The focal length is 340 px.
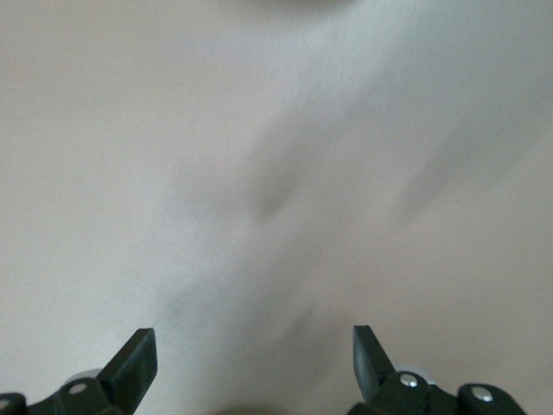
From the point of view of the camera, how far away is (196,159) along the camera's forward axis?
0.708 feet

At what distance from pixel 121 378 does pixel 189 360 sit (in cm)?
15.7

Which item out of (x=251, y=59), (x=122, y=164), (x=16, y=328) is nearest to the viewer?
(x=251, y=59)

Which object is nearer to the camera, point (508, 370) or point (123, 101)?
point (123, 101)

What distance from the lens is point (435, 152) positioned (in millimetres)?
204

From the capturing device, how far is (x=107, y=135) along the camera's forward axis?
0.705 ft

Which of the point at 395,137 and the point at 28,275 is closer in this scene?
the point at 395,137

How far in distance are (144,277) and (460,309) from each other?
0.227 meters

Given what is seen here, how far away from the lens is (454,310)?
23.4 centimetres

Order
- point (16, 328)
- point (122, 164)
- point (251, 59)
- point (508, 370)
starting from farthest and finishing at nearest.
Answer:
point (16, 328)
point (508, 370)
point (122, 164)
point (251, 59)

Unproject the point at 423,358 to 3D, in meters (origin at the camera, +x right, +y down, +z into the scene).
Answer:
(0.107, 0.111, 0.245)

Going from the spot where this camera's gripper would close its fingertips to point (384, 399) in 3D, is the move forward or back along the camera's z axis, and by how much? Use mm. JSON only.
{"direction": "back", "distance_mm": 70}

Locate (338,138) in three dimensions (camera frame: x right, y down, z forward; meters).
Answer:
(0.037, -0.043, 0.206)

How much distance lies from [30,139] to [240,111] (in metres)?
0.143

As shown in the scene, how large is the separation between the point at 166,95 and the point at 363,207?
5.62 inches

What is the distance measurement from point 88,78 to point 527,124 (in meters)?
0.269

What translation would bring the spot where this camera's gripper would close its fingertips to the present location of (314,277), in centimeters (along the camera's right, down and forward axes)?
(3.6, -1.2, 7.2)

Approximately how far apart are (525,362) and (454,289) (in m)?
0.077

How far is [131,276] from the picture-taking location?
0.245 m

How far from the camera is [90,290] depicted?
249 millimetres

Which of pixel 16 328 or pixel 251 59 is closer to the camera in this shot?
pixel 251 59

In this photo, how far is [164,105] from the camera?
0.208 m

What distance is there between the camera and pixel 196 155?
21.5 cm

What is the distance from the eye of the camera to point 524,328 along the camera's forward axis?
23.1 centimetres

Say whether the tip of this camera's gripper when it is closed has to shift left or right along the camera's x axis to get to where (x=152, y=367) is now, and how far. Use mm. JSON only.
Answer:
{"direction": "left", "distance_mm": 44}

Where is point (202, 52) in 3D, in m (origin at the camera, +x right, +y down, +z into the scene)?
(-0.045, -0.093, 0.198)

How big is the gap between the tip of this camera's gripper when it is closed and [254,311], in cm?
8.3
